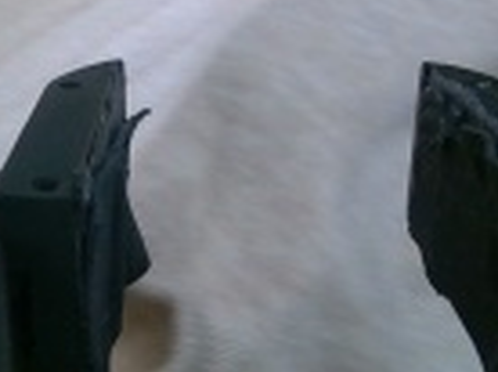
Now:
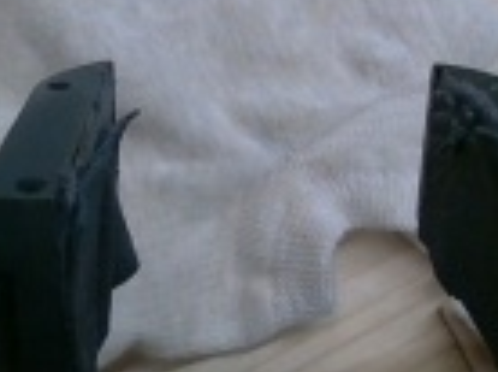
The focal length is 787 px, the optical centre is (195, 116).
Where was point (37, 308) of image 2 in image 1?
on the gripper
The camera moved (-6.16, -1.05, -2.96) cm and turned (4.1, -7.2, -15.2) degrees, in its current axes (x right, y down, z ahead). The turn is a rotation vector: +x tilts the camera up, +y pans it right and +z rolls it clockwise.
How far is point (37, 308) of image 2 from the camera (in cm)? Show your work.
In image 1: it moves with the camera, so can't triangulate
Depth ≈ 7.8 cm
